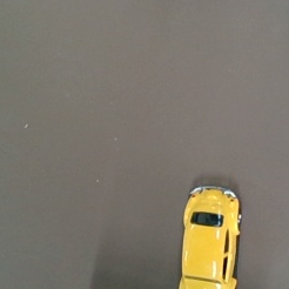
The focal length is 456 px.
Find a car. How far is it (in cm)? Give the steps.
Location: (211, 249)
Opposite edges: (181, 248), (236, 252)
Span in pixels = sqrt((236 - 181)^2 + (252 - 248)^2) = 55 px
Actual span: about 4.5 cm
Depth = focal length * actual span / span in pixels = 456 * 4.5 / 55 = 37.3 cm
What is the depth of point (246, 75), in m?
0.37
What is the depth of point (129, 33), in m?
0.39
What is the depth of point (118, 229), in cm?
41.9
